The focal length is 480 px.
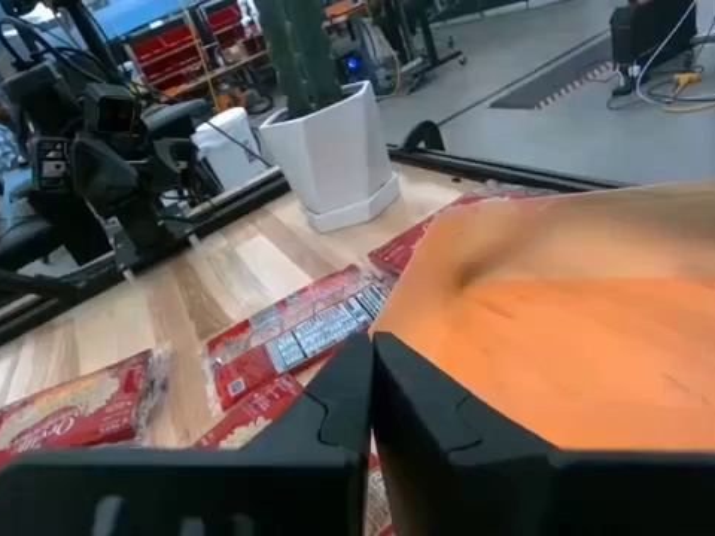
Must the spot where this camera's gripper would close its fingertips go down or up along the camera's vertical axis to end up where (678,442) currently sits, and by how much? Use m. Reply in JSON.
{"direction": "down", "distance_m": 0.066}

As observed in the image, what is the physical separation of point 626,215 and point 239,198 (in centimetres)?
59.4

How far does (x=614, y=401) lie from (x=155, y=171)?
1.735ft

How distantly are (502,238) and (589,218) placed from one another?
0.058 metres

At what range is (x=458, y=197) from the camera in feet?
1.849

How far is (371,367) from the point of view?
0.284 feet

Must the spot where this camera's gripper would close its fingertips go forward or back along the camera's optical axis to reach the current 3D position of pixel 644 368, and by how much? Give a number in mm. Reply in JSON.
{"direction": "forward", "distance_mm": 179}

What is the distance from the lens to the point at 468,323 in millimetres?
354

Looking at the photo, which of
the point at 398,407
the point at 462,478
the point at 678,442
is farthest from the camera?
the point at 678,442

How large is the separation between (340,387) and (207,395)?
13.74 inches

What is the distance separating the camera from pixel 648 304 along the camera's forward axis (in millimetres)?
328

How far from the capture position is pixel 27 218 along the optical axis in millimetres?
994

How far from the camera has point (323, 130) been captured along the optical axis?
536 mm

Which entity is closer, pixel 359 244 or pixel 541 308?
pixel 541 308

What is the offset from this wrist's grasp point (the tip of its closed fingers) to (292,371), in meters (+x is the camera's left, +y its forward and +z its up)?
(0.050, 0.243, -0.057)

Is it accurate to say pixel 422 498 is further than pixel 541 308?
No

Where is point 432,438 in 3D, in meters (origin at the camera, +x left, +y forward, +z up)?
(-0.010, 0.064, -0.022)

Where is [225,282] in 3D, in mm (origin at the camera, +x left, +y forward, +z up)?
(160, 575, -17)

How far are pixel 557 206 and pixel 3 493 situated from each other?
1.160ft

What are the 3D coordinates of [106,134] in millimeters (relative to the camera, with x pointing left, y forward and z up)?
(299, 553, 159)

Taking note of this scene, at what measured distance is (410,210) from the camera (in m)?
0.572

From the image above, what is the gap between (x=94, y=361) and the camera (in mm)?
519

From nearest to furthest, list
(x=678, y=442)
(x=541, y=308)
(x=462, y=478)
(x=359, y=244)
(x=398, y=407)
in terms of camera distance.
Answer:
(x=462, y=478), (x=398, y=407), (x=678, y=442), (x=541, y=308), (x=359, y=244)

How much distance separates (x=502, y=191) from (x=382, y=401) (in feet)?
1.572

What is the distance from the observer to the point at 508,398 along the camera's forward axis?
0.294 metres

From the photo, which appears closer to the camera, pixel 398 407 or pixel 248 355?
pixel 398 407

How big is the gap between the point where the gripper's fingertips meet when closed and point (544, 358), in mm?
237
